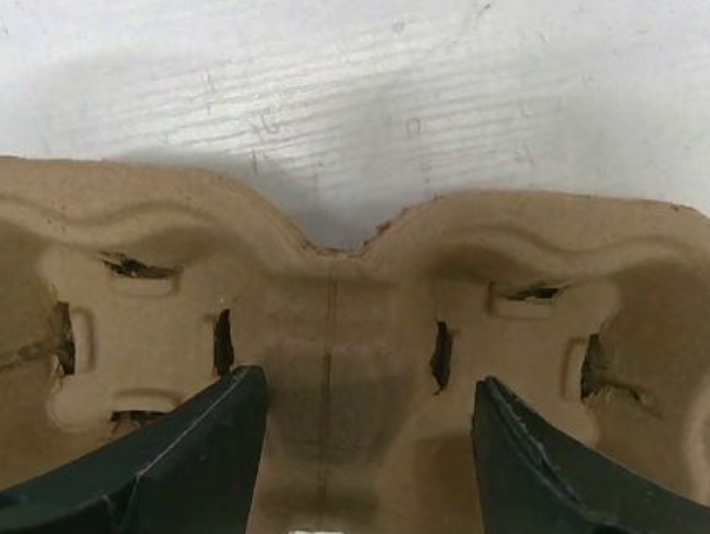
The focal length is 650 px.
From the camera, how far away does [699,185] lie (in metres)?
0.206

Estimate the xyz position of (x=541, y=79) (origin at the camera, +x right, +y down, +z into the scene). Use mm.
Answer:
(58, -58, 202)

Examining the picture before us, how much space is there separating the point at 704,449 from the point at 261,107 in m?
0.158

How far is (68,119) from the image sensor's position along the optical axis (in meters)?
0.207

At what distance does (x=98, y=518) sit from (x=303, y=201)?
0.489 feet

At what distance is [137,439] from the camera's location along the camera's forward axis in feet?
0.329

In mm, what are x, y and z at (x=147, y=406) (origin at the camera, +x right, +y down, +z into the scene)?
(-61, 41, 190)

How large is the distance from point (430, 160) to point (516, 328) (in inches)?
2.35

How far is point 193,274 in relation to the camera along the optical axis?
0.601 feet

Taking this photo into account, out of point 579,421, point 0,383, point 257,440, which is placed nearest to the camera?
point 257,440

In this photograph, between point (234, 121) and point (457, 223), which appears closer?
point (457, 223)

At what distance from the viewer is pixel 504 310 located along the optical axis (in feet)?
0.609

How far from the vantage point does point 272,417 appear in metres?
0.151

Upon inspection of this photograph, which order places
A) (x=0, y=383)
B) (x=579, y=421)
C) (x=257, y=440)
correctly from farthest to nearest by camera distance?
(x=579, y=421), (x=0, y=383), (x=257, y=440)

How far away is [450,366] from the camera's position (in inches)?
7.48

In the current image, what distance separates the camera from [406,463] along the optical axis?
0.168m

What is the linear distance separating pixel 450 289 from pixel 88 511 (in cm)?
13.0

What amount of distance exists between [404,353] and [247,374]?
1.47 inches

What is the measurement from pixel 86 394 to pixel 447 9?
0.513ft

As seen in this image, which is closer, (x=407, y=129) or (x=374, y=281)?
(x=374, y=281)

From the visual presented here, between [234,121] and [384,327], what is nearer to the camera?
[384,327]

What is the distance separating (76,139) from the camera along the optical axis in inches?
8.19

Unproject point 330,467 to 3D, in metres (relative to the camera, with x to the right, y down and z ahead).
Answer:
(-0.006, 0.048, 0.153)
